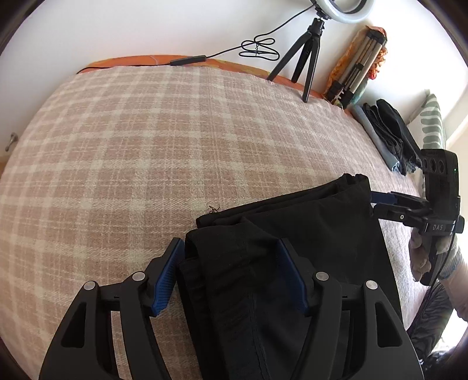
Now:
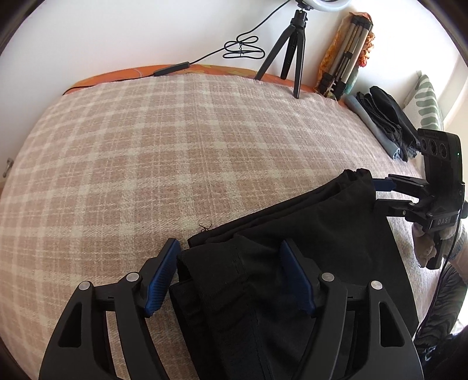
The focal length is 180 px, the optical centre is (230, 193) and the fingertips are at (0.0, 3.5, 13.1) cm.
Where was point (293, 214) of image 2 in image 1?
[295, 206]
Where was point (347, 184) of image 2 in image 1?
[345, 187]
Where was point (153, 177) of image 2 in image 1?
[167, 159]
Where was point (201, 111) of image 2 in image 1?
[215, 103]
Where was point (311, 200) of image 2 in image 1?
[311, 196]
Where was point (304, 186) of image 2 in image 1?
[305, 183]
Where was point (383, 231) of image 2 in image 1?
[375, 232]
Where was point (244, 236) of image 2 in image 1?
[249, 221]
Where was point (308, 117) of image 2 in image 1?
[314, 122]
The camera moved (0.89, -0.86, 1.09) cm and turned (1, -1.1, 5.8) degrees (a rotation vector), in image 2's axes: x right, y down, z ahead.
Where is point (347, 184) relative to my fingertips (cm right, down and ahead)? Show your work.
In image 1: (345, 187)
Lens distortion: too large to triangulate
Estimated depth ≈ 15.9 cm
Right of the camera ≈ 12.1 cm
Down from the camera ≈ -0.9 cm
From the fingertips = (right, down, depth) - fingertips = (12.1, -0.9, 15.9) - (0.0, 3.5, 13.1) = (12.1, -4.4, 2.8) cm
If I closed now, would that point be between the fingertips? no
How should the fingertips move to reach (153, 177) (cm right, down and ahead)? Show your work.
In image 1: (167, 159)
Lens distortion: small
With the camera's turn undone = (167, 159) rotated by (-1, 1.1, -5.8) degrees = (168, 169)
Shift in x = 168 - 153 = 15 px
Pixels from centre = 168 - 230 = -62 px
Depth = (focal length × move right - pixels from centre × move ahead) / shift = (180 × 0.89 - (-62) × 1.09) / 15 = (160.2 - (-67.58)) / 15 = 227.78 / 15 = 15.2 cm
Right of the camera ≈ -7.0 cm
Down from the camera ≈ -1.5 cm
From the fingertips = (right, down, depth) - fingertips = (-7.0, -1.5, 15.2) - (0.0, 3.5, 13.1) = (-7.0, -5.0, 2.1) cm
If I closed now, would that point be between the fingertips? no
